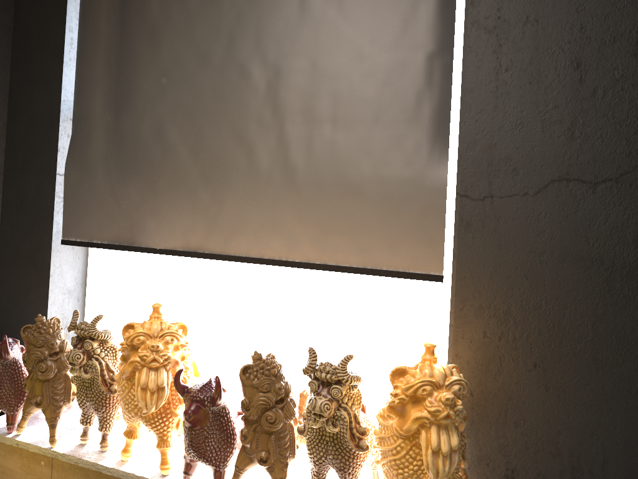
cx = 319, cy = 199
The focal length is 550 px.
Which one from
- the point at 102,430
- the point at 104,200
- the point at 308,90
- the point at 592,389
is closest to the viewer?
the point at 592,389

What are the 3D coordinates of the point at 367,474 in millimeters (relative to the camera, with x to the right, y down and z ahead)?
(196, 1113, 2234)

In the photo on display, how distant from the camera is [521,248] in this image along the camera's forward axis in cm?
202

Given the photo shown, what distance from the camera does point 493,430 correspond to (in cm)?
203

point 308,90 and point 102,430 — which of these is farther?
point 308,90

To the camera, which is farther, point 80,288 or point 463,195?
point 80,288

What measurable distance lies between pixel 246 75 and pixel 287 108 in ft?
0.97

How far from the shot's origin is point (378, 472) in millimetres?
2216

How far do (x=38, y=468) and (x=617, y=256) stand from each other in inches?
96.9

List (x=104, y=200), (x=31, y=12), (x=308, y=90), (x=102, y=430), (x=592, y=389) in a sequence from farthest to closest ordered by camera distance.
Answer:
(x=31, y=12), (x=104, y=200), (x=308, y=90), (x=102, y=430), (x=592, y=389)

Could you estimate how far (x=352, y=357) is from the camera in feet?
5.97

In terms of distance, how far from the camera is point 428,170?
7.78ft

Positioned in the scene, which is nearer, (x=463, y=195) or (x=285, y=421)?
(x=285, y=421)

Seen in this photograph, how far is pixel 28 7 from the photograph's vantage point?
132 inches

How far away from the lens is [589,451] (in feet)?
6.25

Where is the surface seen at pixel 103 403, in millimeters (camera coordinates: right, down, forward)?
(-883, 833, 2255)

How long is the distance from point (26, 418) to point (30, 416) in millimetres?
18

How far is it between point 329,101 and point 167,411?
4.88 feet

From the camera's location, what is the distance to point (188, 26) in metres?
2.88

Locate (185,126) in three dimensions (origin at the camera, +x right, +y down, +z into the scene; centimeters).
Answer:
(-69, -38, 286)

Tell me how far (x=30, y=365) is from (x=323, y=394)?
1.31 meters

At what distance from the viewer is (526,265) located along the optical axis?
6.59 feet

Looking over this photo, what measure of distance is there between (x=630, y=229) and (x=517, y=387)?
686mm
